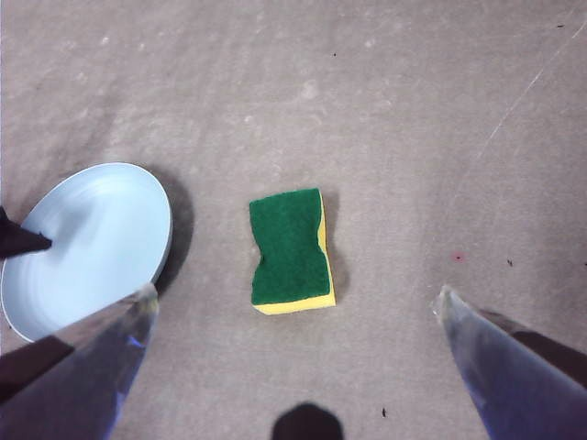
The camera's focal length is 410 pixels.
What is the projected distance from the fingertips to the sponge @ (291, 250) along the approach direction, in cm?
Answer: approx. 19.7 centimetres
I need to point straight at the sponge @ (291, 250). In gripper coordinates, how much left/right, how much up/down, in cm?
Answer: 0.7 centimetres left and 7.7 centimetres down
